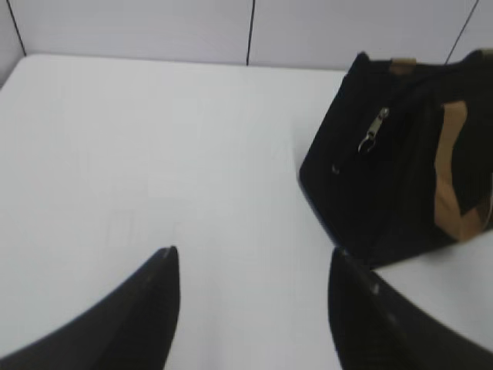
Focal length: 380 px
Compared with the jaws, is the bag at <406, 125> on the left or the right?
Right
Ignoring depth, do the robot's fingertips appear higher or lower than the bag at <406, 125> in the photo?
Lower
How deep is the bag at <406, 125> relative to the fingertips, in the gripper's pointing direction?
9.1 inches
